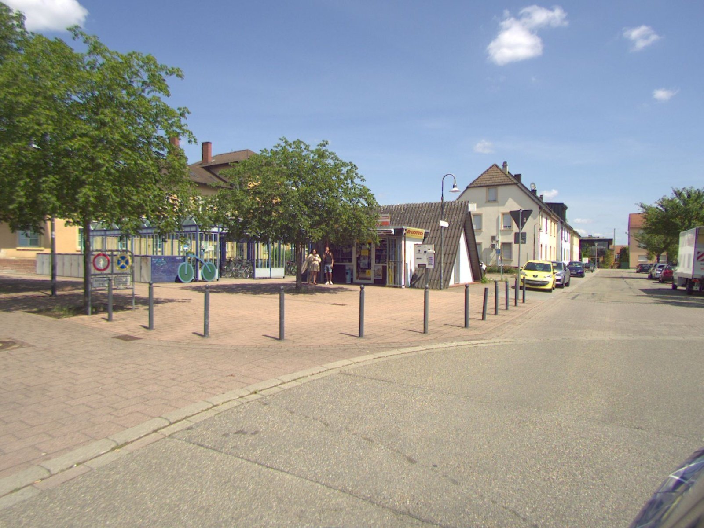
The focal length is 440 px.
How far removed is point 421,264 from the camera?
63.3 feet

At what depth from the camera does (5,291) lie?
1389 centimetres

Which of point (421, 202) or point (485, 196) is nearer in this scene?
point (421, 202)

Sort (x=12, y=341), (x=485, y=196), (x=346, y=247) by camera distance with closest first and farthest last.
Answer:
(x=12, y=341) < (x=346, y=247) < (x=485, y=196)

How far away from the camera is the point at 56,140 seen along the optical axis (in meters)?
9.05

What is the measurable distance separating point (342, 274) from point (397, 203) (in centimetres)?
500

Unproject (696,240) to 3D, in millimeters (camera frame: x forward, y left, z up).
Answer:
(22079, -16780, 1107)

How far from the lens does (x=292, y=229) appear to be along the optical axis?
15966 mm

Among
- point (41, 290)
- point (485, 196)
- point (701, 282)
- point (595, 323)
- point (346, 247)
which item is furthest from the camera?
point (485, 196)

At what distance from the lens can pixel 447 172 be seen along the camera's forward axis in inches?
744

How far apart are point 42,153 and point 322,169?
9711 millimetres

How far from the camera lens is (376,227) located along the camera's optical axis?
64.8 ft

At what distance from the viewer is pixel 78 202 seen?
9.13m

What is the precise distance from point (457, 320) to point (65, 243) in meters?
32.9

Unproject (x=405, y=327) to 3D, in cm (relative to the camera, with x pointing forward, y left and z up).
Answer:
(872, -105, -120)

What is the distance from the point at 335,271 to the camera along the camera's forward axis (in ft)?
73.7

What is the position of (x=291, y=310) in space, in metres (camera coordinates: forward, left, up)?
(11.08, 1.54, -1.14)

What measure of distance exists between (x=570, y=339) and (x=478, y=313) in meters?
3.54

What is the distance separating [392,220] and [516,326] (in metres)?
14.5

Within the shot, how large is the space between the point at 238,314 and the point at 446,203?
49.5 ft

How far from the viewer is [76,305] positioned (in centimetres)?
1081

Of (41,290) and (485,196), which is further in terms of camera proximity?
(485,196)

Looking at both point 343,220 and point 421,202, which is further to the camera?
point 421,202
